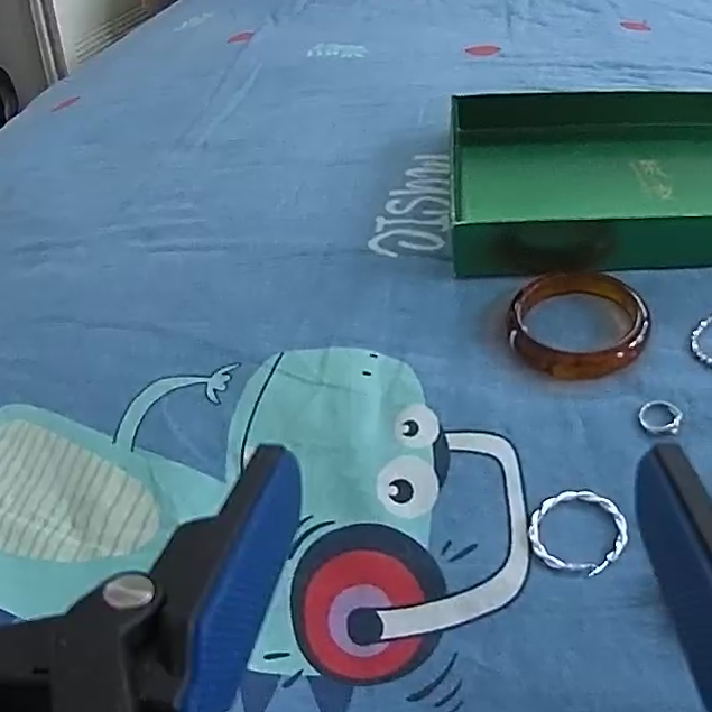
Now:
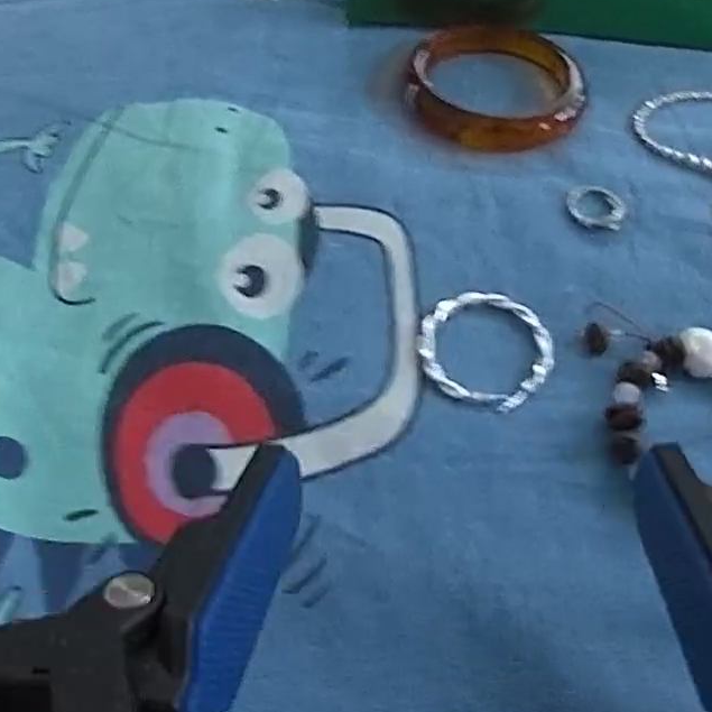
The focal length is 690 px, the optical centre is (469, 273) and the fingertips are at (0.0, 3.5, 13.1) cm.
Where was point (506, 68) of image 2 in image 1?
[585, 307]
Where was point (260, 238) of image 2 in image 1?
[405, 458]
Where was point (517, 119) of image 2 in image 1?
[595, 352]
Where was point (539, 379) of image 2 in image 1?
[618, 551]
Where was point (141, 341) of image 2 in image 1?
[318, 535]
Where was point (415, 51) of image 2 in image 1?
[513, 300]
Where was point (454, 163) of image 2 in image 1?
[548, 392]
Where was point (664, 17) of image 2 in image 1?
out of view
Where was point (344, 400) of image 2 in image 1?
[474, 574]
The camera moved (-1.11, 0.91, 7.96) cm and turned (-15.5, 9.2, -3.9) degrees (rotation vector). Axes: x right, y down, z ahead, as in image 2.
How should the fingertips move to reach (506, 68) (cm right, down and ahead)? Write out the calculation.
In image 1: (585, 307)
Lens distortion: too large to triangulate
Depth by eye ≈ 29.6 cm
Right of the camera ≈ 1.6 cm
Down from the camera ≈ -9.0 cm
From the fingertips = (right, down, depth) − fingertips = (1.6, -9.0, 29.6) − (0.0, 3.5, 13.1) = (1.6, -12.5, 16.5) cm
Would the fingertips close on that exact spot? no
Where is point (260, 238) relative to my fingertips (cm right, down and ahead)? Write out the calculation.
In image 1: (405, 458)
Lens distortion: too large to triangulate
Depth by eye ≈ 22.4 cm
Right of the camera ≈ -7.0 cm
Down from the camera ≈ -1.2 cm
From the fingertips = (right, down, depth) − fingertips = (-7.0, -1.2, 22.4) − (0.0, 3.5, 13.1) = (-7.0, -4.7, 9.3) cm
Would the fingertips close on that exact spot? no
